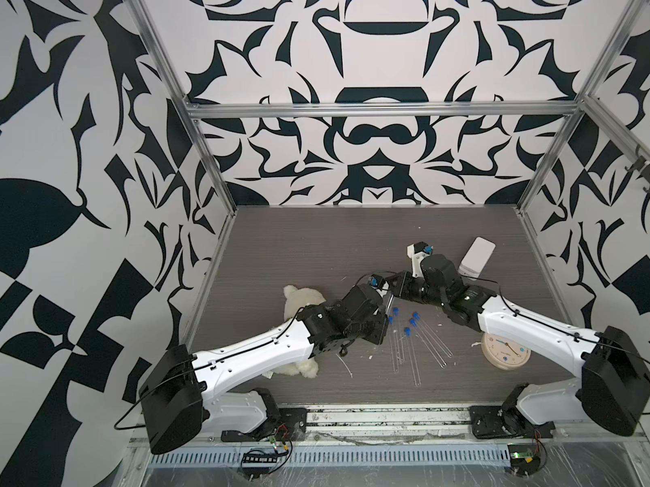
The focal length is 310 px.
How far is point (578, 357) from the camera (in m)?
0.447
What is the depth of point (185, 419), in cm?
40.2
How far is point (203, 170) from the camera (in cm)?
108.5
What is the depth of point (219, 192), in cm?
117.3
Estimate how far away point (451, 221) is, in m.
1.228
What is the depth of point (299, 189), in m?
1.210
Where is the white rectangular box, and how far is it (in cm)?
(479, 251), 103.6 cm
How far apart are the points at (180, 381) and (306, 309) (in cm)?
22.3
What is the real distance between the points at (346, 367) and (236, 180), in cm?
78.1
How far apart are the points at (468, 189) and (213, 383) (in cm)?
108.7
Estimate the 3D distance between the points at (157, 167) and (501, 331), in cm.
93.2
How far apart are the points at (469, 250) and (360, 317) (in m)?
0.575
